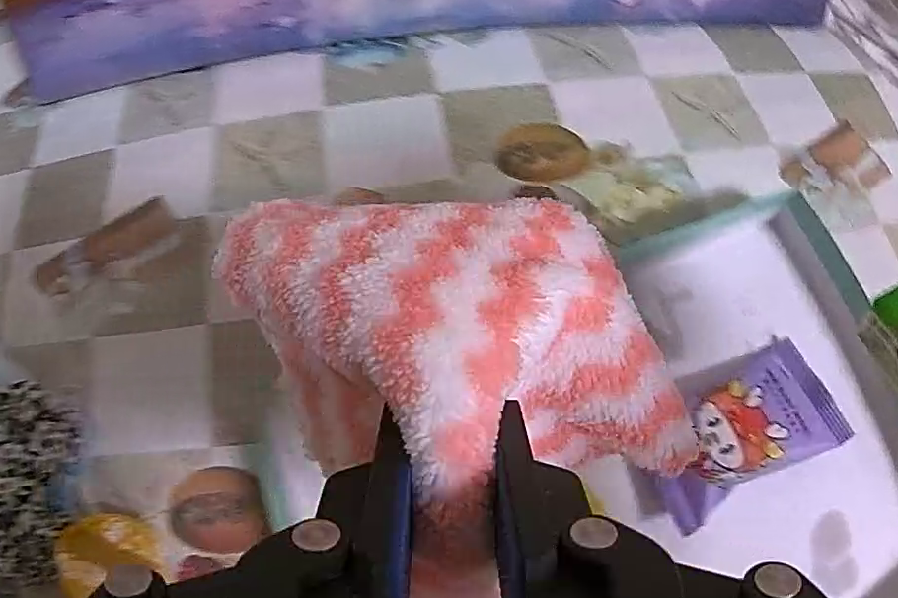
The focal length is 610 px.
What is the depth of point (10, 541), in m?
0.194
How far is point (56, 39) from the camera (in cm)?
31.6
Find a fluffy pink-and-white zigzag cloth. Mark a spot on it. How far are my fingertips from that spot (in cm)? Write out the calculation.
Where the fingertips would meet: pixel (442, 421), depth ≈ 13.1 cm
Fluffy pink-and-white zigzag cloth: pixel (448, 314), depth ≈ 10.7 cm
Forward = object depth - fingertip depth = 10.7 - 13.1 = -2.4 cm
Right of the fingertips ≈ 0.1 cm
Down from the fingertips ≈ -2.6 cm
Distance = sqrt(forward^2 + right^2 + down^2) = sqrt((-2.4)^2 + 0.1^2 + (-2.6)^2) = 3.5 cm
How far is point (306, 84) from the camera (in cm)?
35.0
